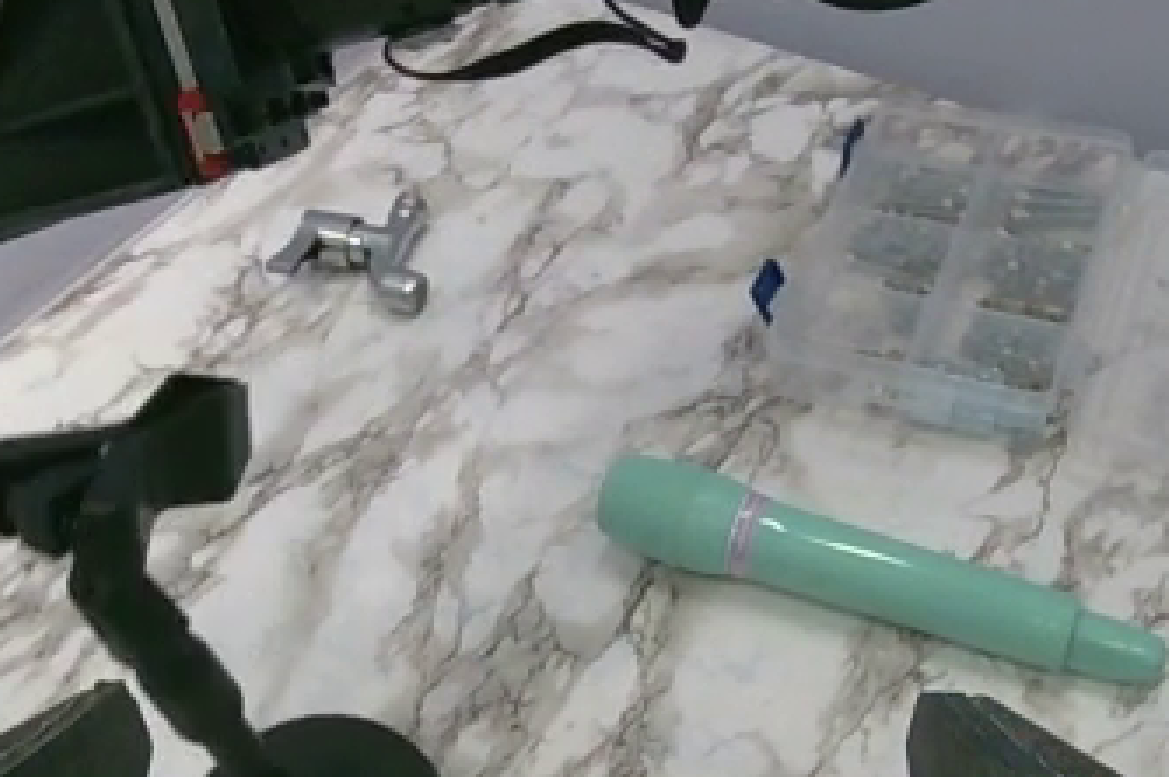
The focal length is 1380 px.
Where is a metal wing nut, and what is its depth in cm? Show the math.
Pixel: (358, 243)
Endpoints: (267, 261), (414, 255)
Size in the image = √((414 - 267)² + (261 - 255)²) = 147 px
Actual size ≈ 7.8 cm
Depth = focal length · actual size / size in the image = 1380 · 7.8 / 147 = 73.2 cm
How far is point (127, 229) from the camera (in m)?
0.792
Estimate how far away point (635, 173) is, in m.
0.779
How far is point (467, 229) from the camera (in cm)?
76.3
